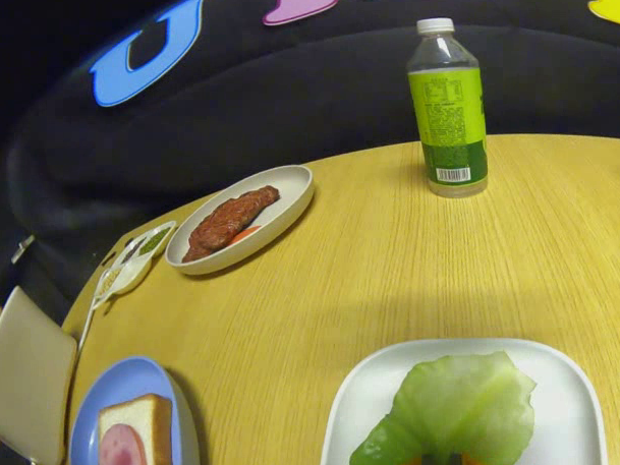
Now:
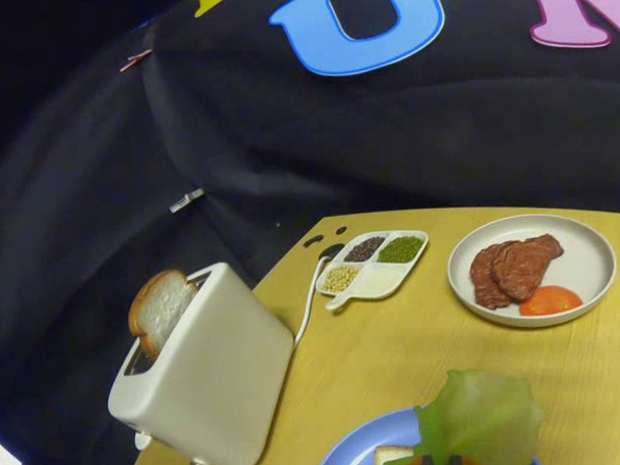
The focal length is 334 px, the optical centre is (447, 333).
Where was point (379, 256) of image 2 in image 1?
[138, 253]
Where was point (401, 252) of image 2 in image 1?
[154, 243]
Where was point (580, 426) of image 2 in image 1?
[243, 352]
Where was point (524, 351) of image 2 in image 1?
[213, 294]
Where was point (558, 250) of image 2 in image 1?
[272, 197]
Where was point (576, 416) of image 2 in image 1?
[241, 343]
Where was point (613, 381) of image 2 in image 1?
[285, 297]
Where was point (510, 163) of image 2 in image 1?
[247, 135]
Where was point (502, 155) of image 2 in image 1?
[239, 130]
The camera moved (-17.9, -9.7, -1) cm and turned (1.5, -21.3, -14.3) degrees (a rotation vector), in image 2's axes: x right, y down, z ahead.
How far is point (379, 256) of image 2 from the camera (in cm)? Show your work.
Same point in image 1: (138, 253)
Lens distortion: too large to triangulate
Depth by eye ≈ 48.9 cm
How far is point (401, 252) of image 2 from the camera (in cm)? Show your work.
Same point in image 1: (154, 243)
Lens distortion: too large to triangulate
Depth by eye ≈ 48.3 cm
